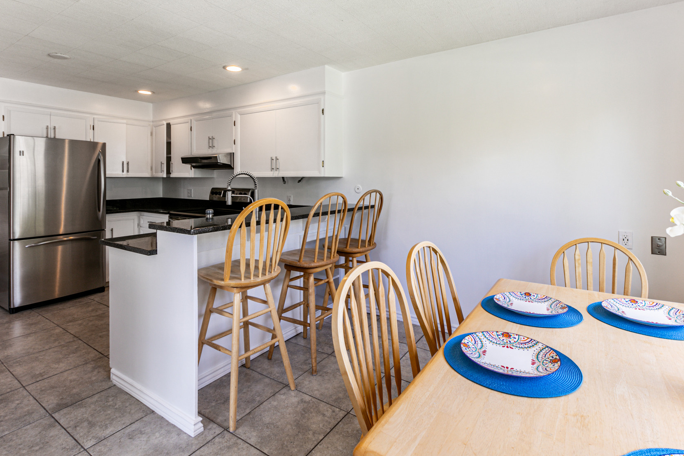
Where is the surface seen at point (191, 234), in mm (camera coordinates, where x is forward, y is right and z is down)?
(1754, -701, 32)

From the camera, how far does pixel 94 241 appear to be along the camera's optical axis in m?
3.84

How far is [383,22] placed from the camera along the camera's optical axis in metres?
2.41

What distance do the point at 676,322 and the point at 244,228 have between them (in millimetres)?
1744

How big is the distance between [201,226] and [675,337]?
1865 mm

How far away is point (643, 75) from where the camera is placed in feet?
7.37

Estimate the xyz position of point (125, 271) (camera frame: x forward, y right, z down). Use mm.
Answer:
(2135, -1231, 247)

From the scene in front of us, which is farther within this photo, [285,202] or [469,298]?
[285,202]

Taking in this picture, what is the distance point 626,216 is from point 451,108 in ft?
4.57

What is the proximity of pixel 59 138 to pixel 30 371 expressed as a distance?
8.65 ft

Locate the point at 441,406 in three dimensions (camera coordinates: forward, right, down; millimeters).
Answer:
(831, 220, 395)

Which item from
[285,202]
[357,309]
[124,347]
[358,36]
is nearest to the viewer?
[357,309]

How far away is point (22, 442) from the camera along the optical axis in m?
1.75

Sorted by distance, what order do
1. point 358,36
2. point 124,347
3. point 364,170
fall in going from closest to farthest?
point 124,347
point 358,36
point 364,170

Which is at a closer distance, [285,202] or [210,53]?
[210,53]

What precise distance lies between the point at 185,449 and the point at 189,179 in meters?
3.91

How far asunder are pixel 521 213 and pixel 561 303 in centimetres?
137

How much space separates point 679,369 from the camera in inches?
39.3

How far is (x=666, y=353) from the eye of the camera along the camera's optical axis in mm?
1088

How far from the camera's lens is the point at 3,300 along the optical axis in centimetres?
345

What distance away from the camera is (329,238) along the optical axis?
120 inches

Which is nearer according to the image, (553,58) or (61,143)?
(553,58)

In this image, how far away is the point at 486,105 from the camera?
9.10ft
